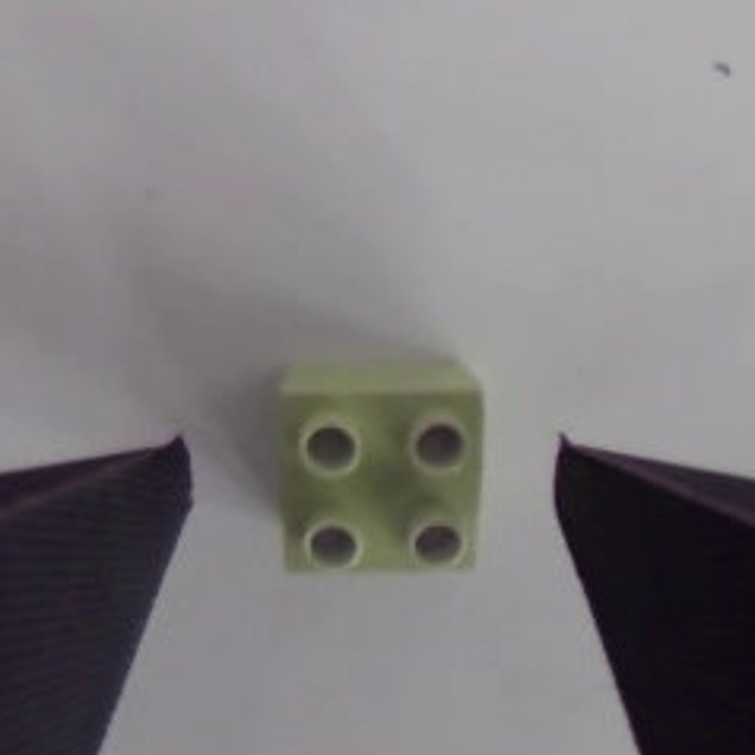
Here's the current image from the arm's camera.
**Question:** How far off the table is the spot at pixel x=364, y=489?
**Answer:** approx. 2.2 cm

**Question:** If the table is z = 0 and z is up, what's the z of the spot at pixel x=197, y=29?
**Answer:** approx. 0.0 cm

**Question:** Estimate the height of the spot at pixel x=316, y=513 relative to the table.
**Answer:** approx. 2.2 cm

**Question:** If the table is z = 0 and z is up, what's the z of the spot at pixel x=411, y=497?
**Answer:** approx. 2.2 cm

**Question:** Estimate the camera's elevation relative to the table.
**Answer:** approx. 12.4 cm

